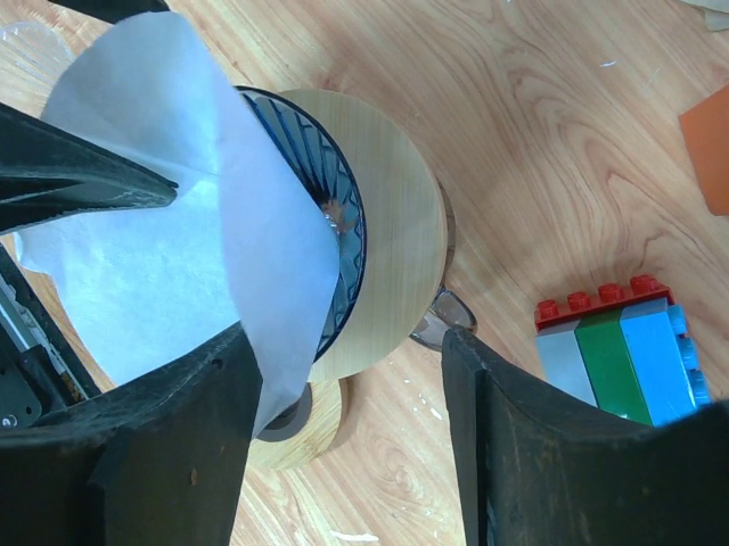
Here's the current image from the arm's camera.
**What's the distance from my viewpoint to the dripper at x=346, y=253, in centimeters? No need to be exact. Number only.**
15

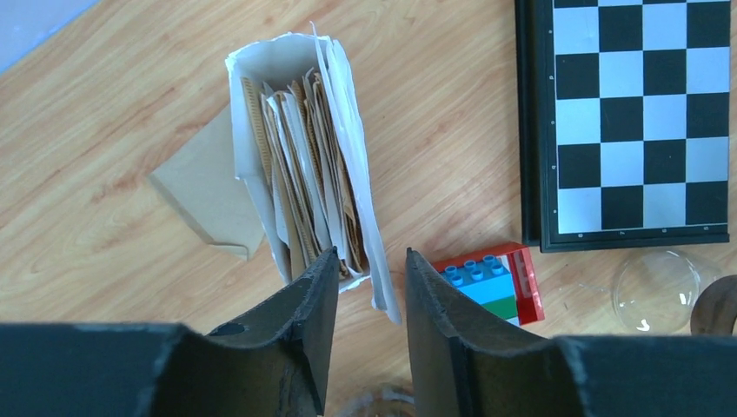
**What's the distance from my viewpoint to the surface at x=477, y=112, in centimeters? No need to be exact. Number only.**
33

